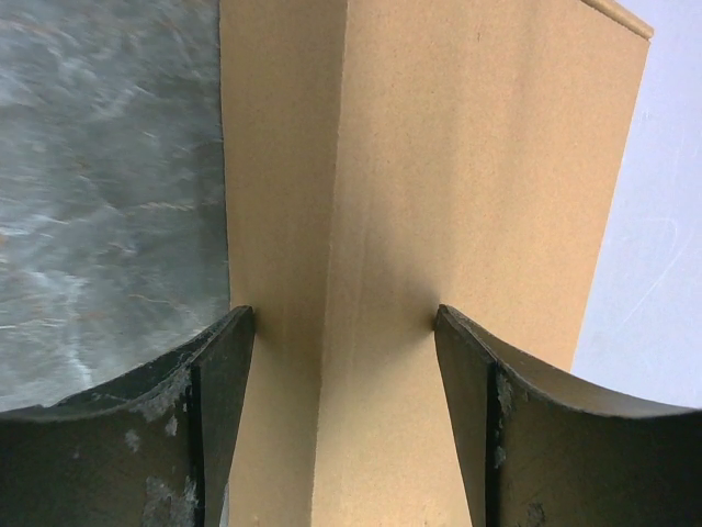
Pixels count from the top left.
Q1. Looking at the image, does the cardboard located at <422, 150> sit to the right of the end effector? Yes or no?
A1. Yes.

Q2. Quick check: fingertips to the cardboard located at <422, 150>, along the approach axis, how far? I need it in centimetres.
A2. 1.7 cm.

